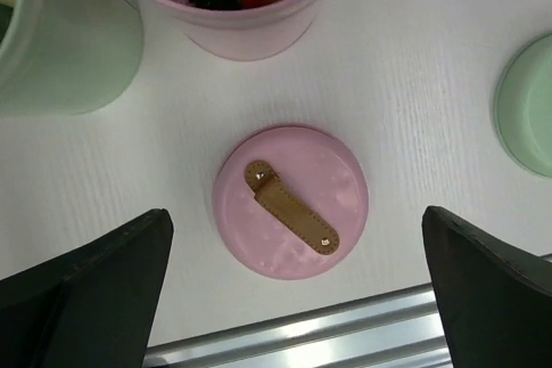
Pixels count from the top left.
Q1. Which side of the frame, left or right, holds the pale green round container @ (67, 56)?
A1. left

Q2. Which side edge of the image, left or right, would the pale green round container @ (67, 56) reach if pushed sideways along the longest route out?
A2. right

